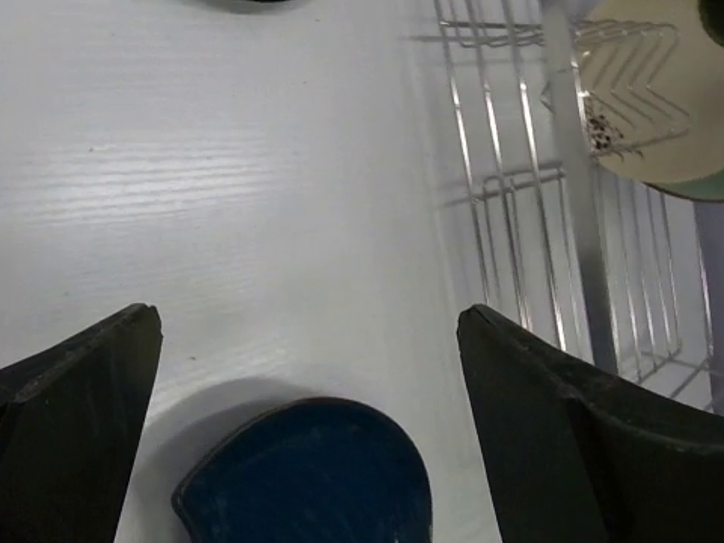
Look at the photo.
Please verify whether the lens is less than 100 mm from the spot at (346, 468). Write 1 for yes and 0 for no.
0

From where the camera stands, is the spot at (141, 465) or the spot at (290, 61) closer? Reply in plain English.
In this photo, of the spot at (141, 465) and the spot at (290, 61), the one closer to the camera is the spot at (141, 465).

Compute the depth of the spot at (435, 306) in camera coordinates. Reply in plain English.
Measured from the camera, the spot at (435, 306) is 381 mm away.

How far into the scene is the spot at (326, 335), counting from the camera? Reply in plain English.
The estimated depth of the spot at (326, 335) from the camera is 323 mm.

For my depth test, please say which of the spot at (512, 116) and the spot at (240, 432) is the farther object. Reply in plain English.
Comparing the spot at (512, 116) with the spot at (240, 432), the object at greater depth is the spot at (512, 116).

